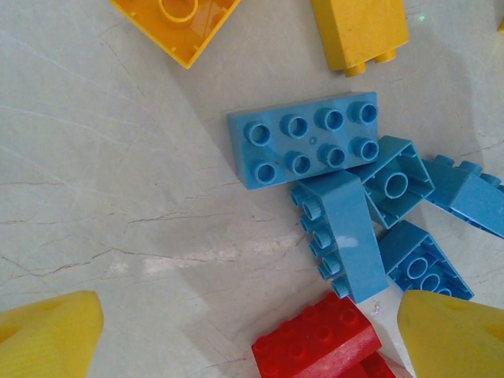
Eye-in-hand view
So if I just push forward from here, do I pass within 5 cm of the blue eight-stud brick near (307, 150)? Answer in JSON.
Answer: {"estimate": true}
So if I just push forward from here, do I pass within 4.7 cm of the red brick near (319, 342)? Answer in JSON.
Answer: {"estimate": false}
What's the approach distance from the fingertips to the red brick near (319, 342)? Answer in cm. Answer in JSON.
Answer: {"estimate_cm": 4}
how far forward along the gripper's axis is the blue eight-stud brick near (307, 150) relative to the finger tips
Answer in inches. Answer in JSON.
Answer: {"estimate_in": 2}
